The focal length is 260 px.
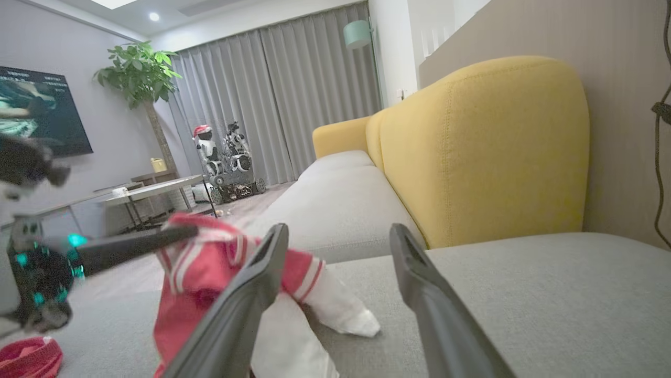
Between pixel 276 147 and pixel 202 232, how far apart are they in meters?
3.754

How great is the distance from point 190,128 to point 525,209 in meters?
4.273

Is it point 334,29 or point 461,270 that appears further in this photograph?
point 334,29

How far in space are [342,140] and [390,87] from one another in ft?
2.403

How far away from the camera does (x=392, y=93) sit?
8.601 ft

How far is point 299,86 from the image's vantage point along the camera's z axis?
11.609 feet

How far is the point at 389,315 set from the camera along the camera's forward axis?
302mm

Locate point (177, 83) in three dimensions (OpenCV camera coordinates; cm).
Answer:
(-220.4, -176.1, 353.4)

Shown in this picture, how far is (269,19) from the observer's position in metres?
3.288

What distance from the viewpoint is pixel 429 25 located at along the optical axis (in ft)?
5.193

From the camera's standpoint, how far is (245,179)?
350.7 centimetres

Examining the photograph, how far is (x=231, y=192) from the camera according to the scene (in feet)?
10.864

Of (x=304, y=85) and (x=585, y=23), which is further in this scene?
(x=304, y=85)

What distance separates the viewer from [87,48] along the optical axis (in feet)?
8.353

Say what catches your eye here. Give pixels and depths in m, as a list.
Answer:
- yellow backrest (483,147): 0.491 m
- garment (199,273): 0.204 m

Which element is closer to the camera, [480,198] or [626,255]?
[626,255]

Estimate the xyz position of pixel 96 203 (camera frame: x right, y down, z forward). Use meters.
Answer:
(-1.843, -0.047, 1.935)

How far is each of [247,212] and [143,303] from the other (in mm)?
2173
